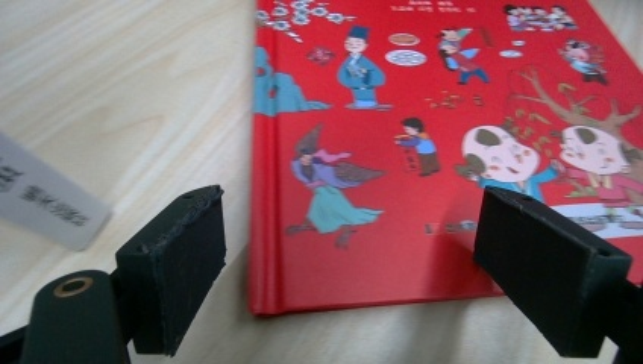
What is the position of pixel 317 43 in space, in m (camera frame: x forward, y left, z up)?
(0.144, 0.002, 0.061)

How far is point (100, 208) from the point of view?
0.351 feet

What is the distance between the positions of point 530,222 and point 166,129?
12.6 centimetres

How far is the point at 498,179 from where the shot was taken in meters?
0.117

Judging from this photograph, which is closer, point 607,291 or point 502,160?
point 607,291

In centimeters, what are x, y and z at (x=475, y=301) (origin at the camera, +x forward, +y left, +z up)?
(10.6, -5.0, -3.8)

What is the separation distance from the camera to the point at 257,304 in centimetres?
9.3

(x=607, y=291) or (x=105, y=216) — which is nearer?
(x=607, y=291)

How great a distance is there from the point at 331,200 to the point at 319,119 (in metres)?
0.034

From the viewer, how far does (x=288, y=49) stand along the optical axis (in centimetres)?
14.1

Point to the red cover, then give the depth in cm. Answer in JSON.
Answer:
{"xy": [425, 114], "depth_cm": 12.9}

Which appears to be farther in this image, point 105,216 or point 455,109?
point 455,109

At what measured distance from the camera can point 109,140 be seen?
0.126 m

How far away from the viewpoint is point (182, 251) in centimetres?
6.6

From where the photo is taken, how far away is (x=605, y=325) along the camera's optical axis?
0.197 ft

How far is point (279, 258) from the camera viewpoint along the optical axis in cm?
9.9

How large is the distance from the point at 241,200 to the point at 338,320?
5.2 cm

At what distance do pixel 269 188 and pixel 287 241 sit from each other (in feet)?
0.063
